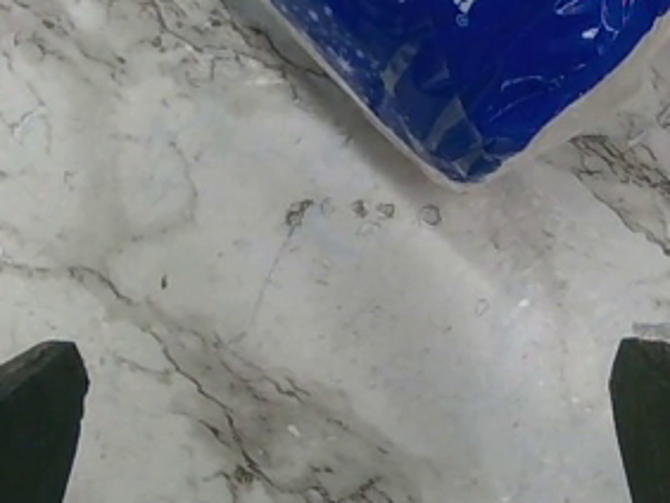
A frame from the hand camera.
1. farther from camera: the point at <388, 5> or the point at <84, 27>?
point at <84, 27>
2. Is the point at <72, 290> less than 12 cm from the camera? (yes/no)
no
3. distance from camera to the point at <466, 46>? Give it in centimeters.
16.5
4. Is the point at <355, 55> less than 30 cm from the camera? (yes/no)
yes
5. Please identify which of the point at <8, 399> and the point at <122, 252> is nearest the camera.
point at <8, 399>
